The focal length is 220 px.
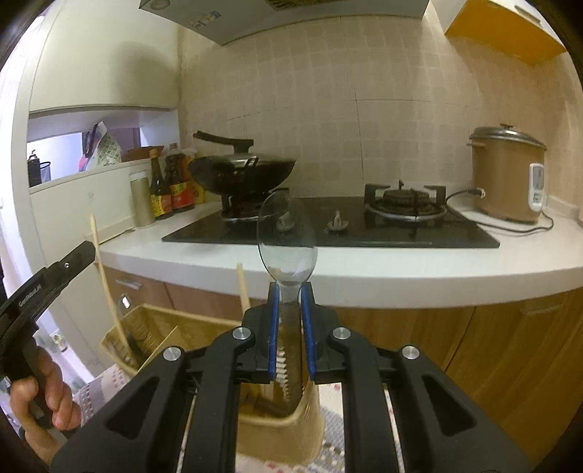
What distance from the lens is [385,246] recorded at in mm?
337

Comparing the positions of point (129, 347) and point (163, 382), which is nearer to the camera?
point (163, 382)

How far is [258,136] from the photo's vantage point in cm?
83.6

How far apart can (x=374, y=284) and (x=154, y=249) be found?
0.45m

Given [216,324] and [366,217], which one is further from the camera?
[366,217]

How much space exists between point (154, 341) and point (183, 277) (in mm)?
190

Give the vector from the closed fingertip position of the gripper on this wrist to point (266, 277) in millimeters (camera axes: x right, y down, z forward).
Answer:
(-34, 20, 177)

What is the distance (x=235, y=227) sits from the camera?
0.51 metres

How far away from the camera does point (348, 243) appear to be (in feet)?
1.18

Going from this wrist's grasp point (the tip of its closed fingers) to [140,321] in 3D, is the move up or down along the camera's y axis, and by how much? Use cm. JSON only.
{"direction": "down", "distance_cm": 5.1}

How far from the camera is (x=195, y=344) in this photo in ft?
0.59

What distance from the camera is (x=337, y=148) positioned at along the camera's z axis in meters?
0.77

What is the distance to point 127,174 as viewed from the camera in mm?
665

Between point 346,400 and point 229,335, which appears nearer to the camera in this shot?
point 346,400

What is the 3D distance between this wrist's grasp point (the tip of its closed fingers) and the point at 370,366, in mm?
73

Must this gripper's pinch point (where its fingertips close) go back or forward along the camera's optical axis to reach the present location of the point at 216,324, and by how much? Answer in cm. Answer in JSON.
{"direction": "forward", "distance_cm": 3.1}

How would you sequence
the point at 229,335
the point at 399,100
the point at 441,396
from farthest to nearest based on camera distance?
the point at 399,100 > the point at 229,335 > the point at 441,396

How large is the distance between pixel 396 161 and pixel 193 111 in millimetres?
915

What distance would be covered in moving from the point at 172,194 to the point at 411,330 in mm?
877

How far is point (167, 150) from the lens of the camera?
0.78 meters

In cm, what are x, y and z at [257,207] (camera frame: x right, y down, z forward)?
(-9.0, -7.9, 59.5)

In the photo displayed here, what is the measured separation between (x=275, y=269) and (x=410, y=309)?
0.819 ft

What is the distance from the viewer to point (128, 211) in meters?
0.68

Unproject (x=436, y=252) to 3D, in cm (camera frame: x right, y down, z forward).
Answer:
(22.6, 2.5, 29.4)

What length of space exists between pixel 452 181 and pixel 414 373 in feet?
2.86

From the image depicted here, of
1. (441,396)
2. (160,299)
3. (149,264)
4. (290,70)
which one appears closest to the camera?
(441,396)

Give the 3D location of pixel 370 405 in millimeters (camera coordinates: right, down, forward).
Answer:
(22, 46, 45)
